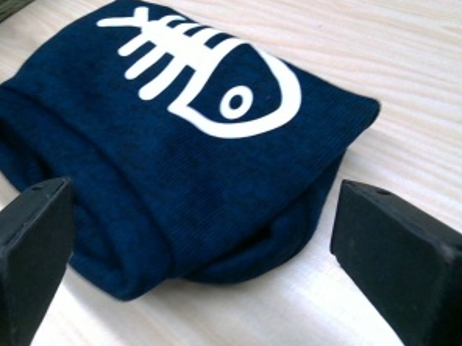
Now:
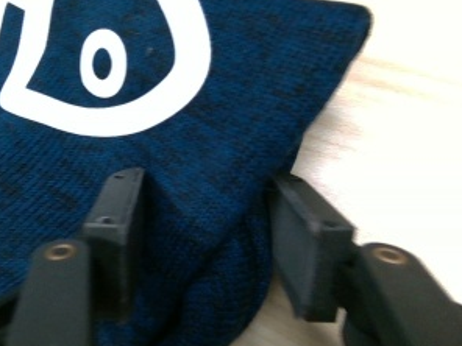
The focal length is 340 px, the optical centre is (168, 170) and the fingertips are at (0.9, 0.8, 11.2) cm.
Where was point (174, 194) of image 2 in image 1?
[275, 167]
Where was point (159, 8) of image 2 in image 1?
[277, 80]
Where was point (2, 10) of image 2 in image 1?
[181, 67]
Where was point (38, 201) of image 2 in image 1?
[182, 160]
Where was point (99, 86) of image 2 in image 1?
[229, 113]
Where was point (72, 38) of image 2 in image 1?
[219, 88]
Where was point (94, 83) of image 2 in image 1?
[227, 111]
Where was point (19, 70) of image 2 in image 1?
[183, 97]
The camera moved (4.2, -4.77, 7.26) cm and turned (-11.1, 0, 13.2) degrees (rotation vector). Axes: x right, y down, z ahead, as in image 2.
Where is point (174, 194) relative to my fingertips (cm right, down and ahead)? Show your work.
In image 1: (275, 167)
Lens distortion: small
Corrected for the turn = (275, 167) rotated by (11.1, 0, -13.2) degrees = (267, 75)
Parallax in y = 75 − 194 = -119 px
Pixels from centre = 75 − 170 = -95 px
Depth = (focal length × move down − pixels from centre × move ahead) ÷ parallax = (340 × (-4.77) − (-95) × 7.26) ÷ (-119) = (-1621.8 − (-689.7)) ÷ (-119) = -932.1 ÷ (-119) = 7.8 cm
Right of the camera = (x − centre x) × depth ÷ focal length = (174 − 168) × 7.8 ÷ 340 = 0.1 cm
Down from the camera = (y − centre y) × depth ÷ focal length = (194 − 170) × 7.8 ÷ 340 = 0.6 cm
From the fingertips = (right, down, depth) − fingertips = (0.1, 0.6, 7.8) − (0.9, 0.8, 11.2) = (-0.8, -0.2, -3.4) cm
Between the fingers? maybe
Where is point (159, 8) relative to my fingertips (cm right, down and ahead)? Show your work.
In image 1: (277, 80)
Lens distortion: small
Corrected for the turn = (277, 80) rotated by (11.1, 0, -13.2) degrees = (253, -20)
Parallax in x = 253 − 159 = 94 px
Pixels from centre = 253 − 168 = 85 px
Depth = (focal length × move right − pixels from centre × move ahead) ÷ parallax = (340 × 4.2 − 85 × 7.26) ÷ 94 = (1428 − 617.1) ÷ 94 = 810.9 ÷ 94 = 8.6 cm
Right of the camera = (x − centre x) × depth ÷ focal length = (159 − 168) × 8.6 ÷ 340 = -0.2 cm
Down from the camera = (y − centre y) × depth ÷ focal length = (8 − 170) × 8.6 ÷ 340 = -4.1 cm
From the fingertips = (right, down, depth) − fingertips = (-0.2, -4.1, 8.6) − (0.9, 0.8, 11.2) = (-1.1, -4.9, -2.6) cm
Between the fingers? no
